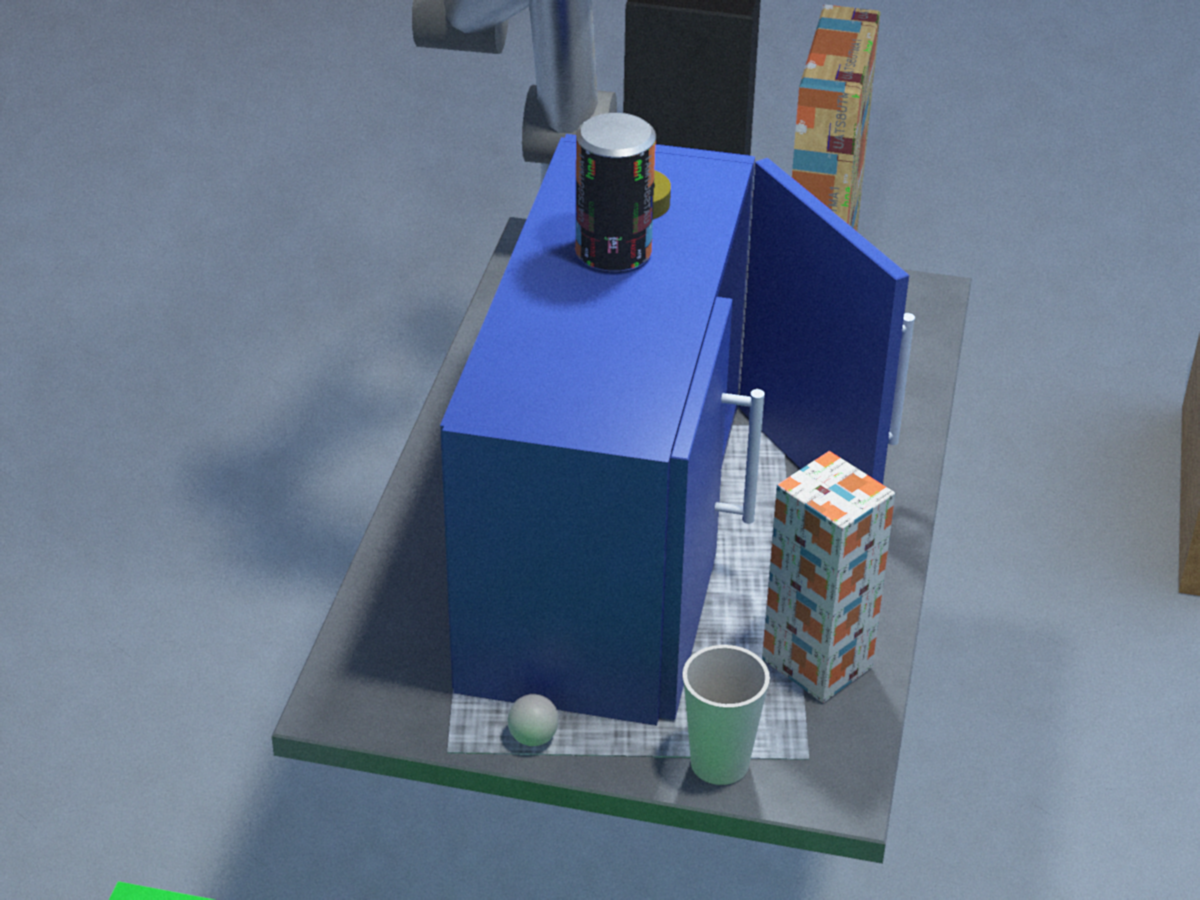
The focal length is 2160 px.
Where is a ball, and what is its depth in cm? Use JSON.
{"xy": [533, 720], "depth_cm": 178.2}
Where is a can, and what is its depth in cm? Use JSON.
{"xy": [614, 192], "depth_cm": 178.0}
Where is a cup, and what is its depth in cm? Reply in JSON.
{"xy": [723, 710], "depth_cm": 170.8}
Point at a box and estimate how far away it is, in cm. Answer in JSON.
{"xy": [826, 575], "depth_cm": 176.6}
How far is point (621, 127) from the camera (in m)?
1.785
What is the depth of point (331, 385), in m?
3.519
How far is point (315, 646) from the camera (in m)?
1.900
